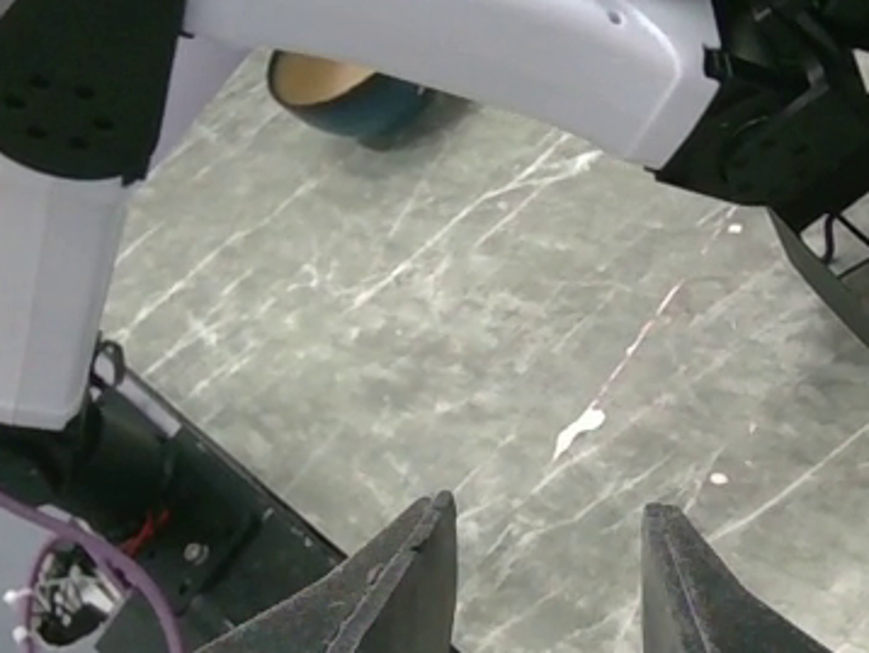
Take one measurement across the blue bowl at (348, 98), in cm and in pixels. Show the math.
Real size ≈ 10.3 cm
Edges: (267, 80), (415, 117)
Size in pixels = √((415 - 267)² + (117 - 80)²) = 153 px
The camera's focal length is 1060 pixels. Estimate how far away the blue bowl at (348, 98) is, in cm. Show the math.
Distance = focal length × real size / size in pixels = 1060 × 10.3 / 153 = 71.4 cm
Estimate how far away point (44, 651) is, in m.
0.620
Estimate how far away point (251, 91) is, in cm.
83.5
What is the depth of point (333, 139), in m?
0.751
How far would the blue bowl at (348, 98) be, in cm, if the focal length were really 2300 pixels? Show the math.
Distance = focal length × real size / size in pixels = 2300 × 10.3 / 153 = 154.8 cm
